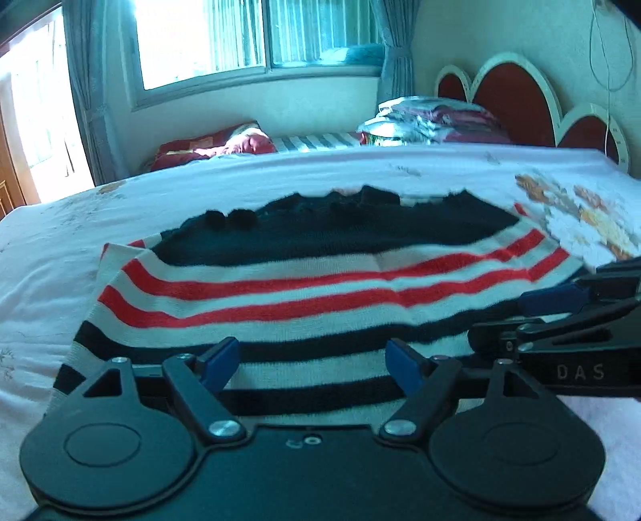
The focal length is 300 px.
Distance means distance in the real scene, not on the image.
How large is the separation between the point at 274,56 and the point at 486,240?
1.898m

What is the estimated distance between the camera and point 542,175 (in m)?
0.460

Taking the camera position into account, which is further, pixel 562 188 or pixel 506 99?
pixel 506 99

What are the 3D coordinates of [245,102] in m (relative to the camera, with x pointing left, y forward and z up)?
(0.419, 1.593, 1.037)

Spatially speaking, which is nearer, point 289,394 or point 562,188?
point 289,394

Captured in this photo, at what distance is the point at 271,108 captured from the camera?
1.649 m

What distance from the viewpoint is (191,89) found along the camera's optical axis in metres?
1.472

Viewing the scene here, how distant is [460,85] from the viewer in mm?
1453

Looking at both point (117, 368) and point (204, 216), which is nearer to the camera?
point (117, 368)

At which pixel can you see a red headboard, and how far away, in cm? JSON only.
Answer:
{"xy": [508, 96], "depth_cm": 111.4}

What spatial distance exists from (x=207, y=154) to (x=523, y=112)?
5.242 feet

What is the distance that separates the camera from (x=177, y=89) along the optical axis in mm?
1459

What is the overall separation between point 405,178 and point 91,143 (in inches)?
72.80

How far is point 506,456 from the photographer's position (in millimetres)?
44

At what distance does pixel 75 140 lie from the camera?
7.677 feet

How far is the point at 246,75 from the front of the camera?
152.5 centimetres

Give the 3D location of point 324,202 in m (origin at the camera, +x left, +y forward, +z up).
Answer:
(-0.013, 0.348, 0.082)

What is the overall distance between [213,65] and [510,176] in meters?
1.872

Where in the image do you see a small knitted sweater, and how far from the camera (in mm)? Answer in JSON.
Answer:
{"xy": [320, 288], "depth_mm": 219}
